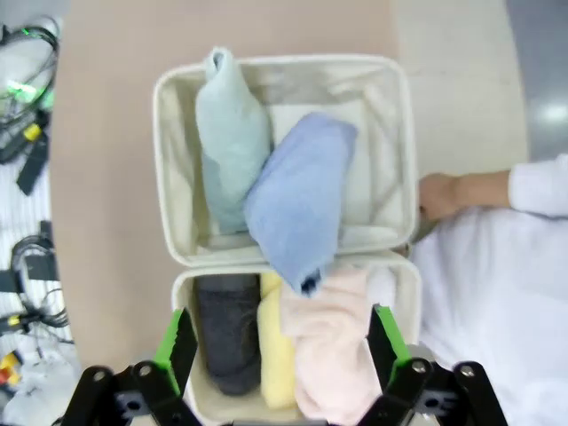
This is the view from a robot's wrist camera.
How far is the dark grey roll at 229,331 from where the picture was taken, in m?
0.399 metres
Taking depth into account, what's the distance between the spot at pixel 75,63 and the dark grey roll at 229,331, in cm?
52.0 centimetres
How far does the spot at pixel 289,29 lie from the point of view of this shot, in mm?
429 millimetres
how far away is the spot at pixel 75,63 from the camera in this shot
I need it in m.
0.437 metres
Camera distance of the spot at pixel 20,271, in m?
0.624 metres
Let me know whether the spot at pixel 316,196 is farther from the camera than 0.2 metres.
yes
